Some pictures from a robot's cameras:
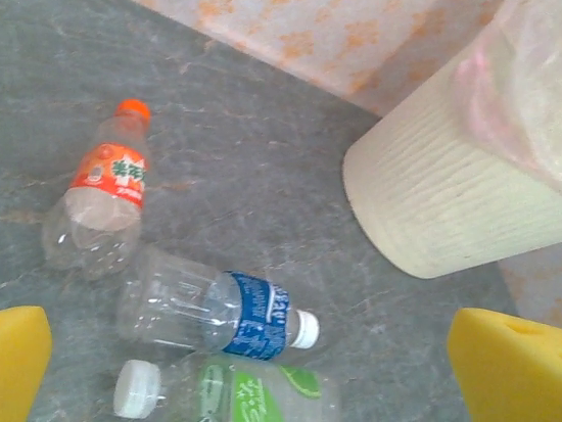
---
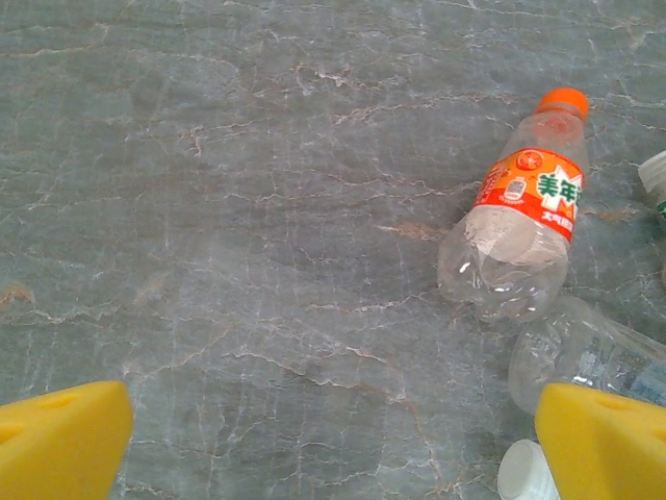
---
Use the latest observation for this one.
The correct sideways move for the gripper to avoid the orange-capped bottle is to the left.
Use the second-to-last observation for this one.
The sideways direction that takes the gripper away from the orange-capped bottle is right.
